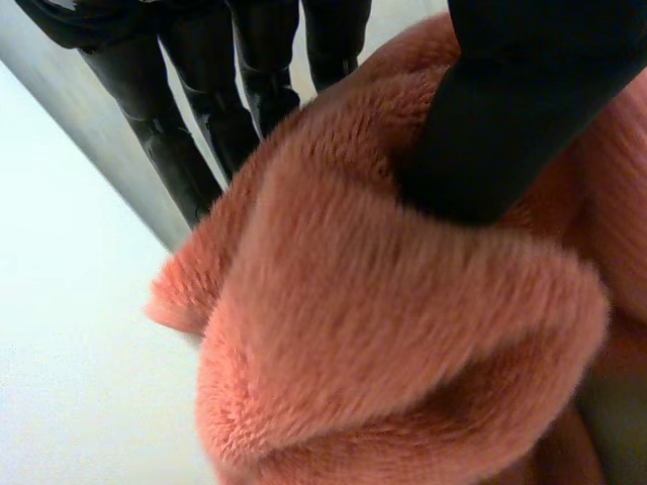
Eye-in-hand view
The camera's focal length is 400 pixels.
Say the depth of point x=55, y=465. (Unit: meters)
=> 0.474 m
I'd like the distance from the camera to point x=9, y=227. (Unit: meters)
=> 0.480 m
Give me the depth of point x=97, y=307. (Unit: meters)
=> 0.491 m
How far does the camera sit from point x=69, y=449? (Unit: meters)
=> 0.479 m
